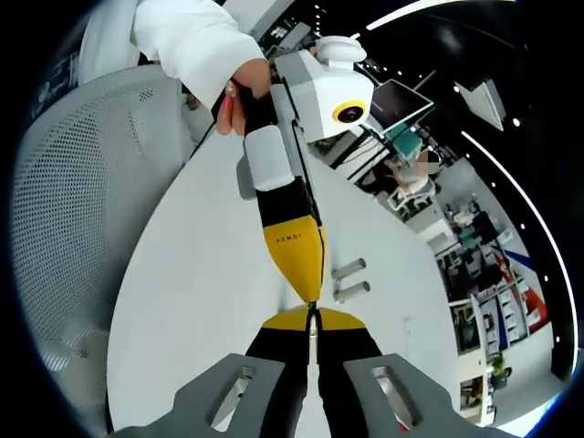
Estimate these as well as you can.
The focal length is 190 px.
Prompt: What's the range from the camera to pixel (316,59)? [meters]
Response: About 0.102 m from the camera.

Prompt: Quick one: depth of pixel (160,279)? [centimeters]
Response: It's about 16.6 cm away.

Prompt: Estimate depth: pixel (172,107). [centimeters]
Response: 18.5 cm or so.

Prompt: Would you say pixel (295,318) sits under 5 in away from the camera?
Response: Yep

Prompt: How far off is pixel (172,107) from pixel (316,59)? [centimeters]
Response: They're about 20.9 cm apart.

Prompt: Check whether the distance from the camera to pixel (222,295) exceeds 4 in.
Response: Yep

